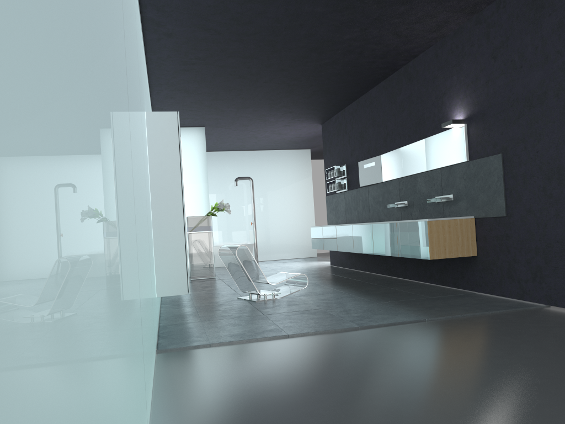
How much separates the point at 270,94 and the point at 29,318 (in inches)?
381

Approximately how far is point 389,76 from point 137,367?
8153mm

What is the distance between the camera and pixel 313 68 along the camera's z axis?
841 centimetres

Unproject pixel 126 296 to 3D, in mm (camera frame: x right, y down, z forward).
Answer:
(-594, 279, 1857)

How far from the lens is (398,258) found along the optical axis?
30.3ft

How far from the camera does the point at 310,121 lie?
1267cm

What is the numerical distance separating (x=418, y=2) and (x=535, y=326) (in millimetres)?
4055

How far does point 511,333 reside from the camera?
4536 mm

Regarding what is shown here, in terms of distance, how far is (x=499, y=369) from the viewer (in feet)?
11.5

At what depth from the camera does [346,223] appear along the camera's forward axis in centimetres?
1174

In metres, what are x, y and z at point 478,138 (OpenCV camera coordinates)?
(2.68, -1.15, 6.69)

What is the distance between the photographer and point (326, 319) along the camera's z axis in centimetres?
566

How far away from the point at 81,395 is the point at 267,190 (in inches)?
625

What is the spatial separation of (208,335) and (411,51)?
5.54 m

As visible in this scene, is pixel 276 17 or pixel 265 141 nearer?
pixel 276 17

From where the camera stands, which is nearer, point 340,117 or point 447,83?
point 447,83

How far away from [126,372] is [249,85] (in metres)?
8.11

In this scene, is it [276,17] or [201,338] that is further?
[276,17]

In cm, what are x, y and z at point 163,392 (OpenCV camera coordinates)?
(-84, 120, 346)

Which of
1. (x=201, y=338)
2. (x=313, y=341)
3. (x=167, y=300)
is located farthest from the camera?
(x=167, y=300)

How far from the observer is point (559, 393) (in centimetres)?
297

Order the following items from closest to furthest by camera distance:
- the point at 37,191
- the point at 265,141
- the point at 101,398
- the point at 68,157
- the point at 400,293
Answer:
the point at 37,191 < the point at 68,157 < the point at 101,398 < the point at 400,293 < the point at 265,141

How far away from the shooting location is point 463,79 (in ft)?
22.8
